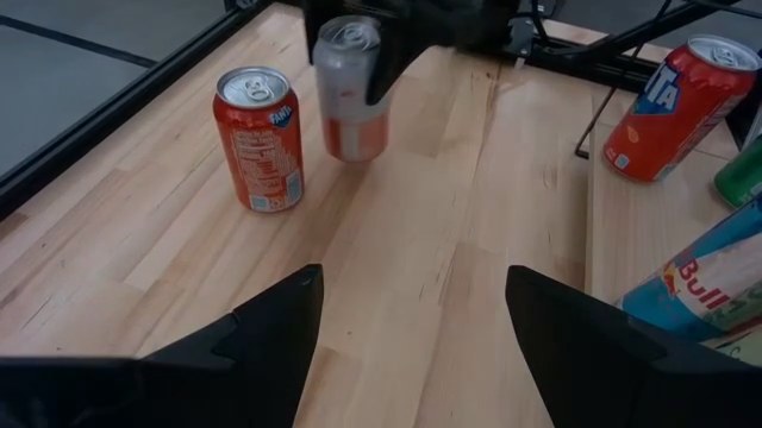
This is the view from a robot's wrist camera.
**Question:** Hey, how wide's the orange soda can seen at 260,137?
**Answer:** About 0.061 m

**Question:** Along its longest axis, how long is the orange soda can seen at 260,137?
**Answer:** About 0.124 m

